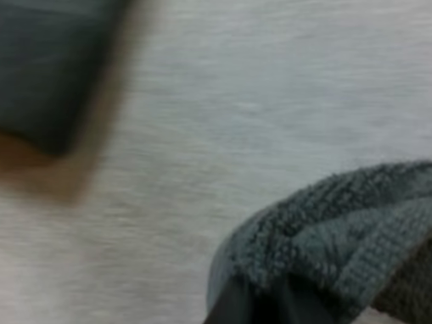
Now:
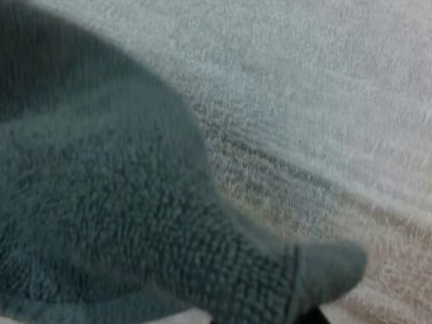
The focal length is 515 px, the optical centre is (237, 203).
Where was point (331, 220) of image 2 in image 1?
out of view
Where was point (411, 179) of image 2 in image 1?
out of view
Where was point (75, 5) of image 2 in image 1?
[173, 127]
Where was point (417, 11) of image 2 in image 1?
out of view
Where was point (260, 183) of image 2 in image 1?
out of view
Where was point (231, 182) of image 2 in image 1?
out of view
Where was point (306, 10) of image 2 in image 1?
out of view
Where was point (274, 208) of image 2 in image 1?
out of view
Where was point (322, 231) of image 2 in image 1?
out of view
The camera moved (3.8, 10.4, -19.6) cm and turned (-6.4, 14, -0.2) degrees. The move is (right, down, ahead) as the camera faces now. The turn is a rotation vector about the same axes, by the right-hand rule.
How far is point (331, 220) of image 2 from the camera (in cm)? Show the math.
In image 1: out of view, so can't triangulate
Estimated depth ≈ 42.3 cm
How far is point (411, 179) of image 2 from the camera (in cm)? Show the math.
In image 1: out of view, so can't triangulate
Estimated depth ≈ 41.8 cm
